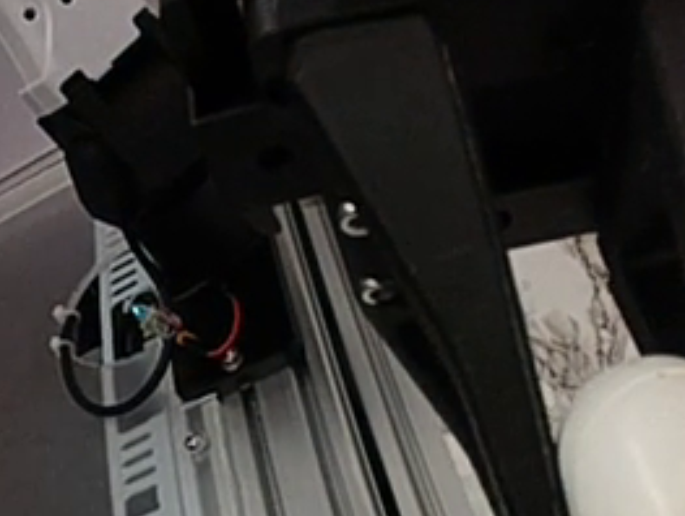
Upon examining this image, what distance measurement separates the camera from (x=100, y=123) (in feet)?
1.300

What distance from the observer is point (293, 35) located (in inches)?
4.56

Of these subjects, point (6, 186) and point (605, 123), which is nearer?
point (605, 123)

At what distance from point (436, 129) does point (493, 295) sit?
0.071ft

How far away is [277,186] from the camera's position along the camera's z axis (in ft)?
0.497

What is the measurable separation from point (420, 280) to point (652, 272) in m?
0.050

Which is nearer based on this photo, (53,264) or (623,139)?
(623,139)

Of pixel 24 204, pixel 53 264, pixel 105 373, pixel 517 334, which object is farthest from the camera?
pixel 24 204

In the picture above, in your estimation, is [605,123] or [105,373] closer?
[605,123]

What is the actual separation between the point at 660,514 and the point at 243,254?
16.45 inches

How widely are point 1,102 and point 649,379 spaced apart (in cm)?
64.5

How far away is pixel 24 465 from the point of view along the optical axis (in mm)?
472

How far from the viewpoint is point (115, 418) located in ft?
1.527

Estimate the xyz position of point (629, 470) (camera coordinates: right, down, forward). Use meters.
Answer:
(0.029, 0.022, 0.088)

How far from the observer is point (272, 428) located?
424 mm

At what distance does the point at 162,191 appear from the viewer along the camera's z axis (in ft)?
1.383

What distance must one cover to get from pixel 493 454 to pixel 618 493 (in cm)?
1.8

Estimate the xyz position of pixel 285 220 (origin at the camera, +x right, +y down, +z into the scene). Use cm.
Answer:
(-3.3, -2.2, 52.1)

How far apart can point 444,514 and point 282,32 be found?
0.284 m

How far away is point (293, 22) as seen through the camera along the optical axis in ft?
0.378

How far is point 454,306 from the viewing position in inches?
4.12

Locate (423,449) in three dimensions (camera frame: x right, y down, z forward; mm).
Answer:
(35, 83, 386)

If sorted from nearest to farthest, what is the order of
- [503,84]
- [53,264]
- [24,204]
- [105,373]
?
[503,84]
[105,373]
[53,264]
[24,204]
